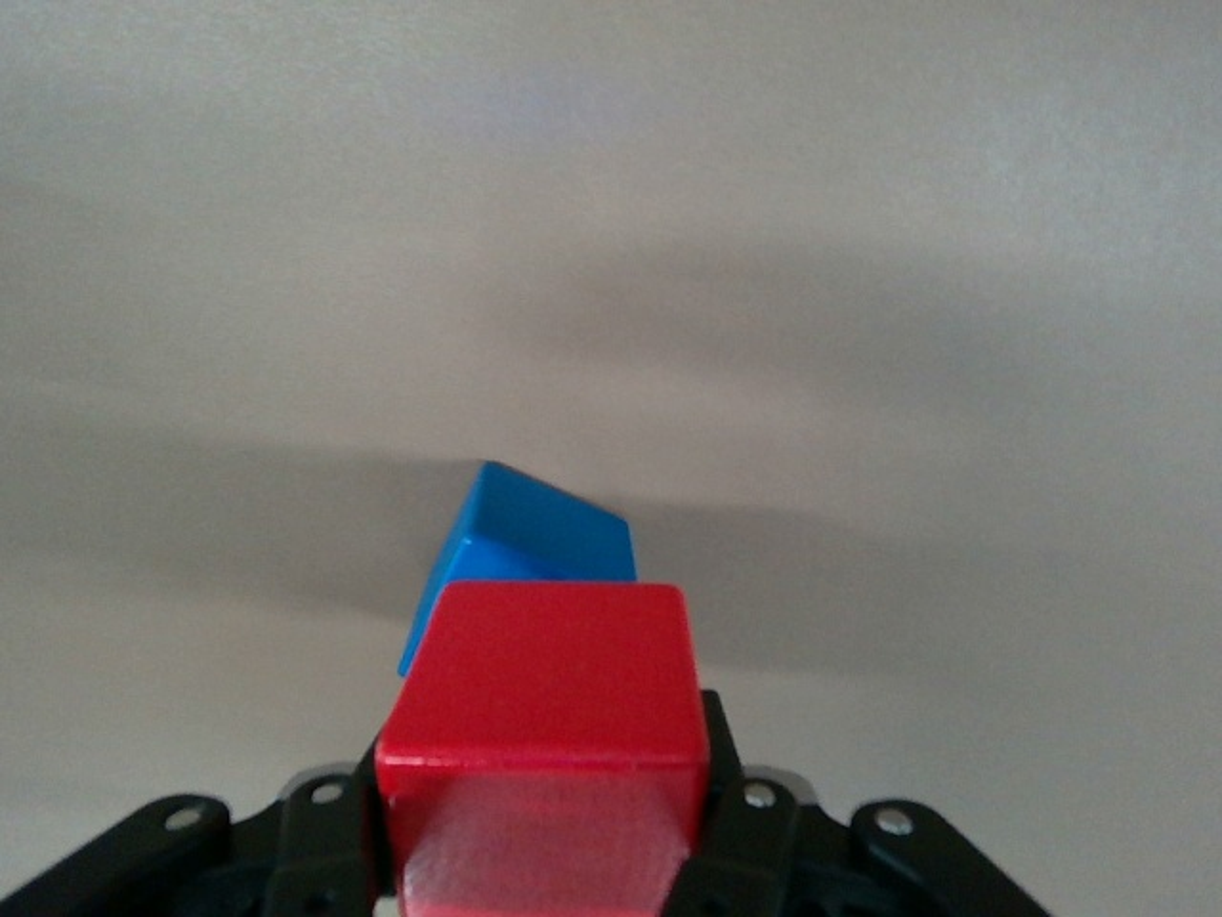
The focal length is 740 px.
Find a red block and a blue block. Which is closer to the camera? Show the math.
Red block: pixel (545, 740), depth ~ 11.1 cm
Blue block: pixel (520, 530), depth ~ 19.9 cm
Depths: 11.1 < 19.9
Closer to the camera: red block
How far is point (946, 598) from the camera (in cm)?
25.5
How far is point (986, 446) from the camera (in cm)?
23.4
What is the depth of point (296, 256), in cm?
20.2
